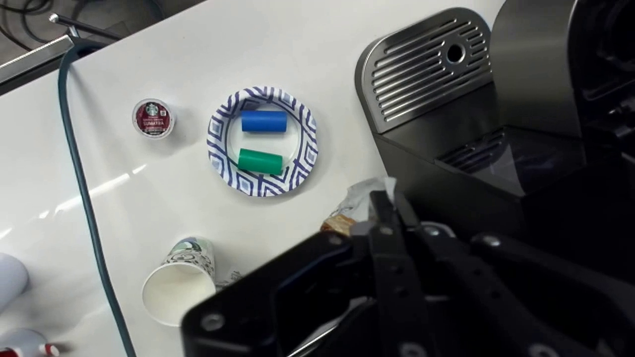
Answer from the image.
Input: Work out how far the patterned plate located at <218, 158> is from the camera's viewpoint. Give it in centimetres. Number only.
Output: 49.1
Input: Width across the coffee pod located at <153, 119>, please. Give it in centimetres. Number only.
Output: 5.0
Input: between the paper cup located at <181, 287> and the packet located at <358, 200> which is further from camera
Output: paper cup
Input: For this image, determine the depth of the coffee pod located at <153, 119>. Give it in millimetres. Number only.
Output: 453
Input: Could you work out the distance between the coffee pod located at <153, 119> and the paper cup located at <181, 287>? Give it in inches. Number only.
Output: 9.4
